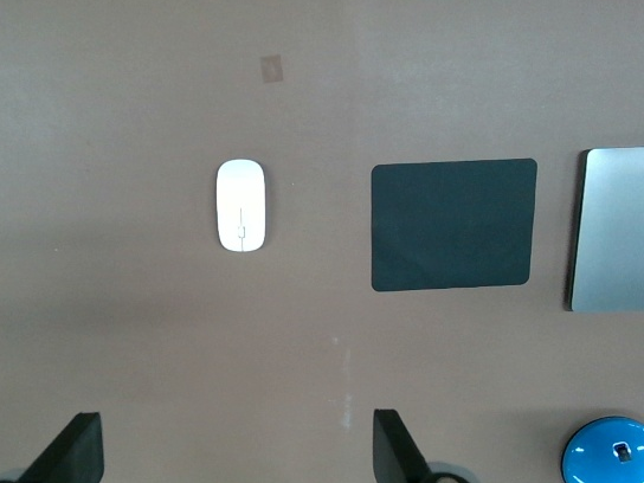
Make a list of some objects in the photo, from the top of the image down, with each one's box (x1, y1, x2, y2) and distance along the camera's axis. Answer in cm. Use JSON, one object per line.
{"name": "silver laptop", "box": [569, 147, 644, 311], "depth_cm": 59.1}
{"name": "black mouse pad", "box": [372, 159, 536, 291], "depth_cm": 57.5}
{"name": "white computer mouse", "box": [217, 159, 266, 252], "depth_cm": 55.1}

